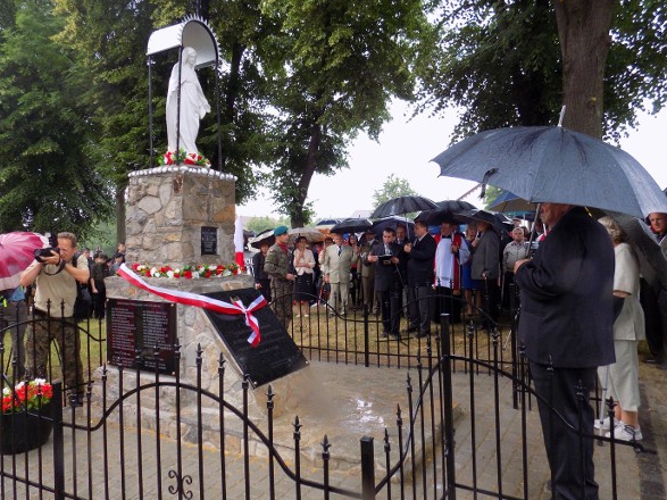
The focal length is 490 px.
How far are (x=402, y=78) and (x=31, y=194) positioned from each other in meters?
14.0

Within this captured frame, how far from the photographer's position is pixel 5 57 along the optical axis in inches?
645

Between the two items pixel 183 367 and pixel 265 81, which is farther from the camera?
pixel 265 81

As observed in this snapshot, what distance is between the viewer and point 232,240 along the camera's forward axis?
5.74 meters

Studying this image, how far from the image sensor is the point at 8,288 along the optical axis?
5452 mm

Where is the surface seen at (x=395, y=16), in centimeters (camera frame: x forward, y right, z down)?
(1369, 178, -663)

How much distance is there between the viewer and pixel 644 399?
5.26 metres

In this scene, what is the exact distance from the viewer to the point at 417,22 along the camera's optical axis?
13728 millimetres

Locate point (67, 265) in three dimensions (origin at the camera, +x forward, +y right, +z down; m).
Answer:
(5.60, -3.05, 0.17)

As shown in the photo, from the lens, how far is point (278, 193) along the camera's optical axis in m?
22.6

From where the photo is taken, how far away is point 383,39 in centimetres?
1405

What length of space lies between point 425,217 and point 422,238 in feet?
3.27

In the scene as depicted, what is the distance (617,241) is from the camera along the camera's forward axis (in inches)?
163

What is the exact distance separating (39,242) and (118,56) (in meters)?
10.8

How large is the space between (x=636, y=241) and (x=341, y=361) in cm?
436

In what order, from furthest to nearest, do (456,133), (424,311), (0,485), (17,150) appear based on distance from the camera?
(17,150), (456,133), (424,311), (0,485)

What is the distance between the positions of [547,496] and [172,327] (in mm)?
3559

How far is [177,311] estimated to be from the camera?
4.90 metres

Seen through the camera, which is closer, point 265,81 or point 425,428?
point 425,428

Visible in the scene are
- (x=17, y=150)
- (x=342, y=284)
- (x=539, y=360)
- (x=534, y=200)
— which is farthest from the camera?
(x=17, y=150)

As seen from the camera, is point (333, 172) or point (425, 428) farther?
point (333, 172)

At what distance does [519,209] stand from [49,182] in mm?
17386

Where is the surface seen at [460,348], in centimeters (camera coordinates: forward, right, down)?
(788, 206, 159)
